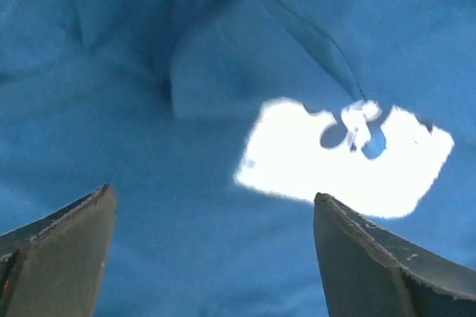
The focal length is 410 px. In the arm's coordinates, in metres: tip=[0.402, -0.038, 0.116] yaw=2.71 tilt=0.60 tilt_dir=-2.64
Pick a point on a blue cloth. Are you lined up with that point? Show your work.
Blue cloth: pixel (213, 7)
Spot straight below the gripper: (153, 116)
Gap right in the image: about 0.035 m
Gap up in the image: about 0.059 m
Image right, in the arm's axes = (cos(yaw), sin(yaw)) = (cos(2.71), sin(2.71)) = (-0.908, 0.418)
Image up, in the arm's axes = (-sin(yaw), cos(yaw)) = (-0.418, -0.908)
Move = gap right * image right + gap up * image up = 0.035 * (-0.908, 0.418) + 0.059 * (-0.418, -0.908) = (-0.056, -0.039) m
Goal = tip + move = (0.402, -0.038) + (-0.056, -0.039) = (0.346, -0.077) m
Distance to move = sqrt((-0.056)^2 + (-0.039)^2) = 0.068 m
Lined up (within 0.02 m)? 0.068 >= 0.02, so no
